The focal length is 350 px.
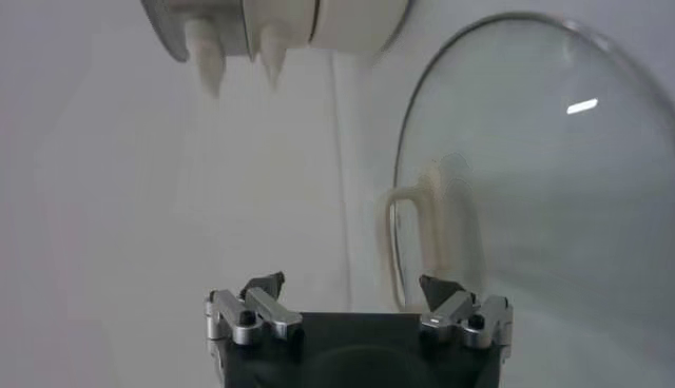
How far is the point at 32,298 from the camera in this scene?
57.5 centimetres

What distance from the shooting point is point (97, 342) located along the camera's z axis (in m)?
0.59

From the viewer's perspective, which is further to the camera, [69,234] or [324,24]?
[69,234]

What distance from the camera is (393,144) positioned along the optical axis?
39.3cm

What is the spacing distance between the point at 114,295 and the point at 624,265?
2.282 ft

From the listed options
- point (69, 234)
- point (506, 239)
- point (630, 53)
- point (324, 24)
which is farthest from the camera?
point (69, 234)

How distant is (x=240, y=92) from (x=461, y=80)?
46.5cm

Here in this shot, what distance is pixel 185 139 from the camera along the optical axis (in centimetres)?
61.0

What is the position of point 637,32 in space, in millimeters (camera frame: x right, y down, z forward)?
(123, -67, 142)

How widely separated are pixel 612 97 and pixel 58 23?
0.77m

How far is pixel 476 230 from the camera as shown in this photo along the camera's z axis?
0.26 m

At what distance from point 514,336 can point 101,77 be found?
69.8cm

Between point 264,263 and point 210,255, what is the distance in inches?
3.78

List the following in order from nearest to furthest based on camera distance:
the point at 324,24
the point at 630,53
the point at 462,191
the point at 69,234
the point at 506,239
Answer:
1. the point at 630,53
2. the point at 506,239
3. the point at 462,191
4. the point at 324,24
5. the point at 69,234

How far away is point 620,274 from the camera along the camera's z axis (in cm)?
15.7

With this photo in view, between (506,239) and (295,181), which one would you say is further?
(295,181)

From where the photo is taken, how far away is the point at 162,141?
1.980ft

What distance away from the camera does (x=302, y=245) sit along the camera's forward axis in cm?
64.8

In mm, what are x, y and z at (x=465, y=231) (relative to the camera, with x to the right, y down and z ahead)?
(99, 28, 272)

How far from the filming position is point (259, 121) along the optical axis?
0.63m

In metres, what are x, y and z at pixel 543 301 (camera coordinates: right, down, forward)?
(0.120, 0.062, 0.203)

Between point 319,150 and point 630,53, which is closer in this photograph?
point 630,53

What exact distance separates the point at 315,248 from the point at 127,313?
1.139ft
